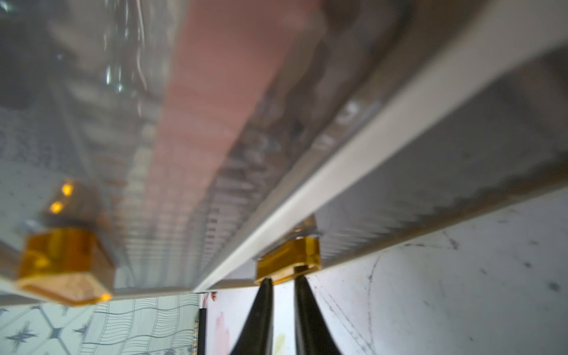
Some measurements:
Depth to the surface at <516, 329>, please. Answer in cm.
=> Roughly 6.9 cm.
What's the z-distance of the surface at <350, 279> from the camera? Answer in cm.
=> The surface at <350, 279> sits about 13.3 cm away.
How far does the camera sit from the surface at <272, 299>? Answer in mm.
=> Looks like 84 mm.
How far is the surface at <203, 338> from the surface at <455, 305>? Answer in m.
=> Approximately 0.530 m.
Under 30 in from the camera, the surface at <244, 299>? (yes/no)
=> Yes
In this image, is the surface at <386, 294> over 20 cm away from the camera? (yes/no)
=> No
